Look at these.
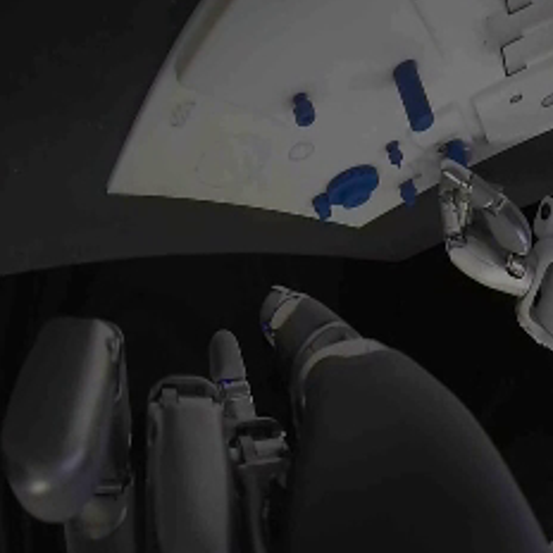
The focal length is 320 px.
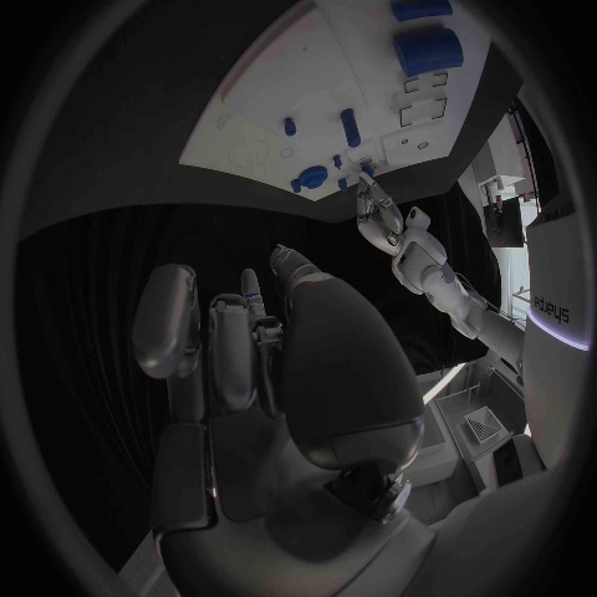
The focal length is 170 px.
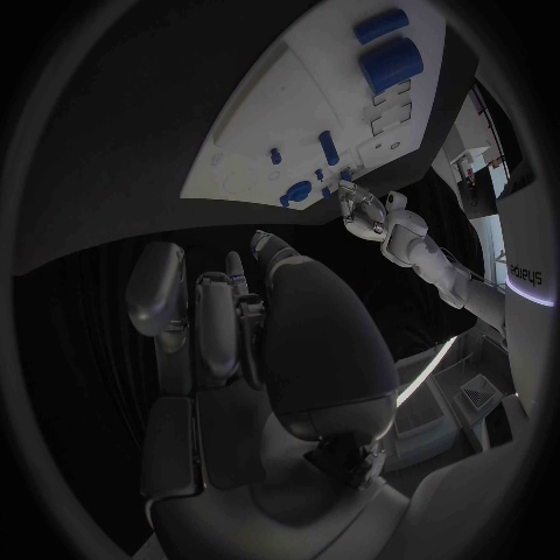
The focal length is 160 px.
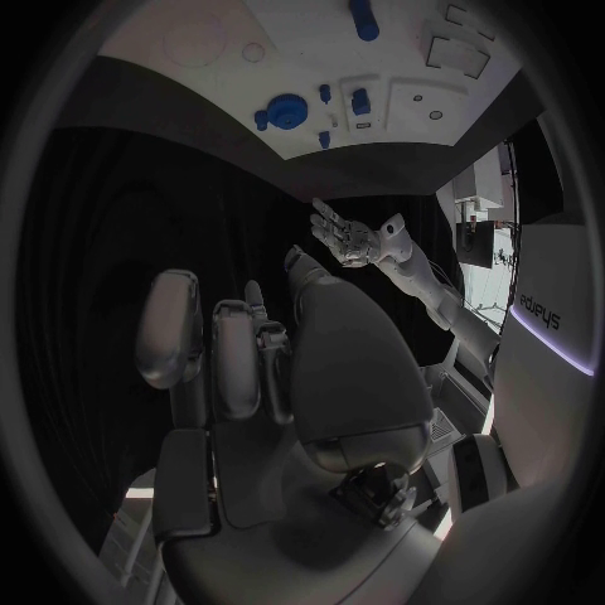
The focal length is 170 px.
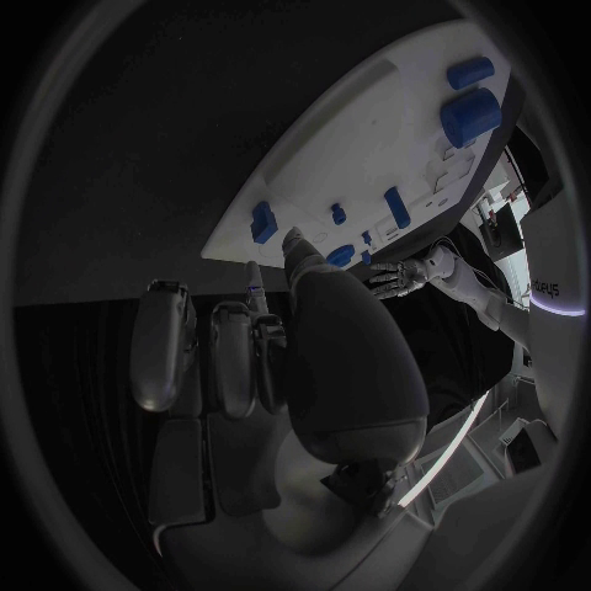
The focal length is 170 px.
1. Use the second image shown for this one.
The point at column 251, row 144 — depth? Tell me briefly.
Depth: 19.1 cm.
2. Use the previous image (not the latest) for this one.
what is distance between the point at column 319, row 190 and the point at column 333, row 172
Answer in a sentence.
I get 19.1 cm.
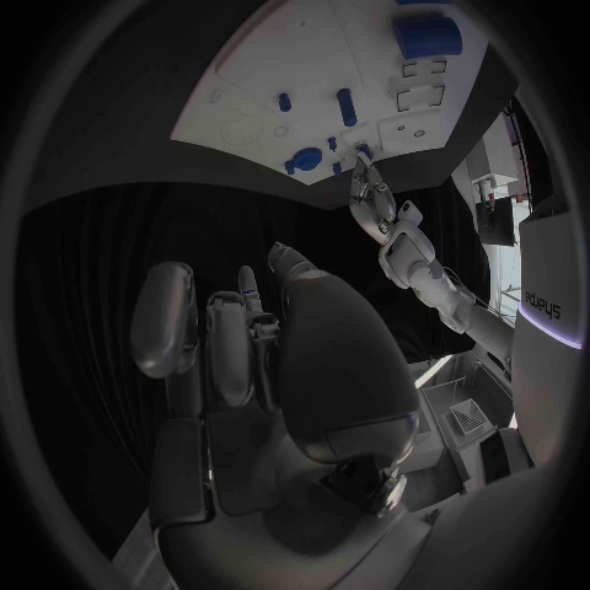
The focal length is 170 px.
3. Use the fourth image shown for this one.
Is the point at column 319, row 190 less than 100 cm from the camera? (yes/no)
yes
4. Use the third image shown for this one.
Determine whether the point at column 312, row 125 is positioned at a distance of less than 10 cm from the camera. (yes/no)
no
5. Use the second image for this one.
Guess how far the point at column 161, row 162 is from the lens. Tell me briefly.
About 15.4 cm.
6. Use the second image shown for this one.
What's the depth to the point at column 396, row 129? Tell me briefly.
About 18.8 cm.
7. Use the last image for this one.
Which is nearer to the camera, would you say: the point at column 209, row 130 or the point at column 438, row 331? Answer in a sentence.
That's the point at column 209, row 130.
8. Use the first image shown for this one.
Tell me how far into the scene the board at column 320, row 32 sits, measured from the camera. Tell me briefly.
Estimated at 16.2 cm.
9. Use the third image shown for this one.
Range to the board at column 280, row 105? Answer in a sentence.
Its depth is about 11.7 cm.
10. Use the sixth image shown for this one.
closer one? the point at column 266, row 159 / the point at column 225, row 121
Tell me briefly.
Should be the point at column 225, row 121.
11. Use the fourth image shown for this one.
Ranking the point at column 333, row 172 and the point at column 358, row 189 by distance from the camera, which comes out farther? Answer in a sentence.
That's the point at column 358, row 189.
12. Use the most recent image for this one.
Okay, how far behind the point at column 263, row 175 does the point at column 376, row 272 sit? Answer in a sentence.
My estimate is 62.8 cm.
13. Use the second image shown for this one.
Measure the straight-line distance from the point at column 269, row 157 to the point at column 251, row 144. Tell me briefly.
Roughly 4.5 cm in a straight line.
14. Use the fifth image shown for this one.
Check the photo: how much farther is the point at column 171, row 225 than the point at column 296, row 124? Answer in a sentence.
Depth difference is 3.7 cm.
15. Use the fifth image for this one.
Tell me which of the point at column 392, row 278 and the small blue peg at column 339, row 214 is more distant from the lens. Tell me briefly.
the point at column 392, row 278
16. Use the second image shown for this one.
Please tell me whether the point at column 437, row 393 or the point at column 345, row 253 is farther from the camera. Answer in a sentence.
That's the point at column 437, row 393.
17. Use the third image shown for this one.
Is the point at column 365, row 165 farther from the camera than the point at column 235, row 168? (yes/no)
yes
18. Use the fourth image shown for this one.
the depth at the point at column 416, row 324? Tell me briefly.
114.1 cm from the camera.
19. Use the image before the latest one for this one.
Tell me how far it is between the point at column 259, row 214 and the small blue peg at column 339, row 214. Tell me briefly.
roughly 7.5 cm
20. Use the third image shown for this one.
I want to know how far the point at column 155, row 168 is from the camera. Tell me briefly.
Roughly 14.1 cm.
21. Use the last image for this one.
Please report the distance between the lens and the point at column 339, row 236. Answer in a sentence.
The camera is 96.8 cm from the point at column 339, row 236.
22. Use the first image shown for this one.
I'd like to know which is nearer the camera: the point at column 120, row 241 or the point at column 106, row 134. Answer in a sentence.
I'd say the point at column 106, row 134.
